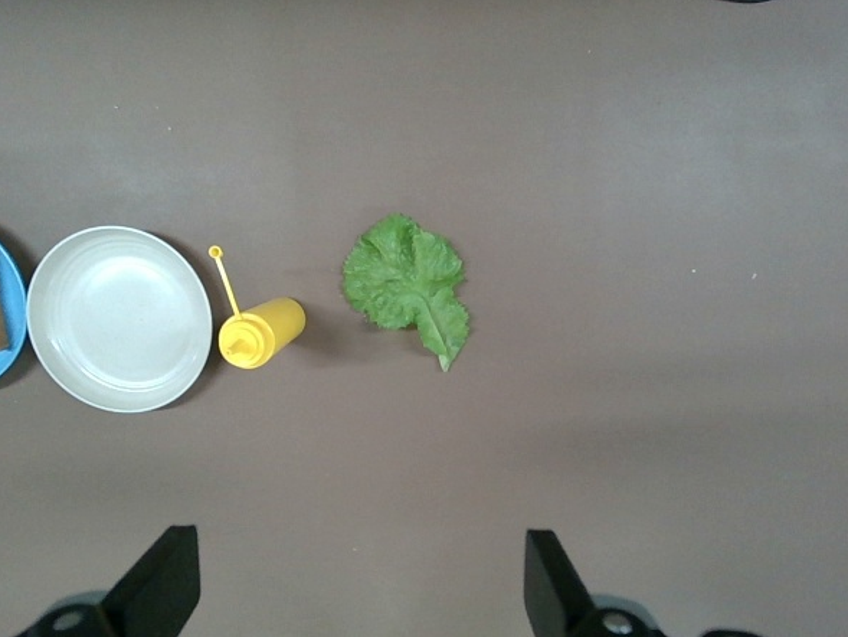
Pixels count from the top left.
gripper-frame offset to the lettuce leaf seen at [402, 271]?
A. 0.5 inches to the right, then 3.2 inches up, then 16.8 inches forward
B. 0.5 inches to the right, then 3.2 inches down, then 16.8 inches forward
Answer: A
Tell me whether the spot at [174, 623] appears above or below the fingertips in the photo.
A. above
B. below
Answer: B
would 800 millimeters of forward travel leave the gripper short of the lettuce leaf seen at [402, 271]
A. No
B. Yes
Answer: A
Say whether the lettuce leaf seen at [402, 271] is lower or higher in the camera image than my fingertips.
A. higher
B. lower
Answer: A
